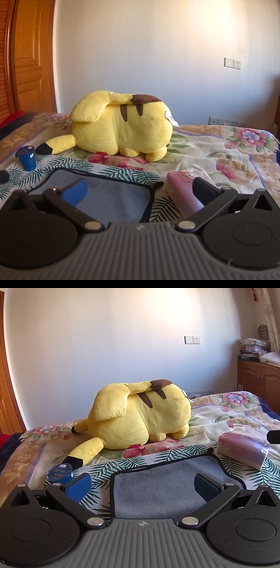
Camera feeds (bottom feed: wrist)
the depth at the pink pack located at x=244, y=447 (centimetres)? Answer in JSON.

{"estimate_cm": 37.2}

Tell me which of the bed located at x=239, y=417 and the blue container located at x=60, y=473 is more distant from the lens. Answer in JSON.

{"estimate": "bed"}

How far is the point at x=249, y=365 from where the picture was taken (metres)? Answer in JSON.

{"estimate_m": 1.348}

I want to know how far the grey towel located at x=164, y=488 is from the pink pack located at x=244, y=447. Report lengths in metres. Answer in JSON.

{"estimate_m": 0.248}

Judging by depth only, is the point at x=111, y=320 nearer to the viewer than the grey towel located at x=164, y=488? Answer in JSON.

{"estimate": false}

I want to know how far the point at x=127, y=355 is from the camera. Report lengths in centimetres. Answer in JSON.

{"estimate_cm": 141.9}

